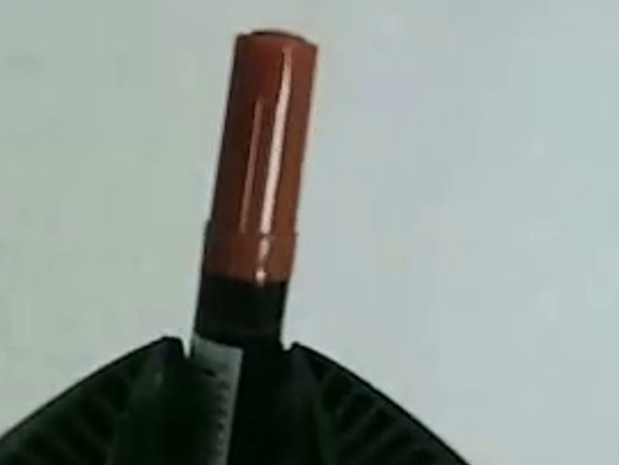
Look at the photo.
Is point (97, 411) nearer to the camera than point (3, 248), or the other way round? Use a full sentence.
Checking point (3, 248) against point (97, 411), the one with less depth is point (97, 411).
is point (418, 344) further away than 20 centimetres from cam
Yes
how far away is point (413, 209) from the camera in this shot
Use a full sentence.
The camera's distance to point (413, 209) comes out to 34.8 centimetres.
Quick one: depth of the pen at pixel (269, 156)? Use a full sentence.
From the viewpoint of this photo, the pen at pixel (269, 156) is 12.9 centimetres away.
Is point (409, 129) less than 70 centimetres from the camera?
Yes
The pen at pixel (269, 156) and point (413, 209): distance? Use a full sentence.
The distance of the pen at pixel (269, 156) from point (413, 209) is about 22.3 centimetres.
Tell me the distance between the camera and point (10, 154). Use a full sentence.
The camera sees point (10, 154) at a depth of 30.9 centimetres.
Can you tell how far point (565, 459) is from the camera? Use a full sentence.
Looking through the camera, point (565, 459) is about 35.3 centimetres away.
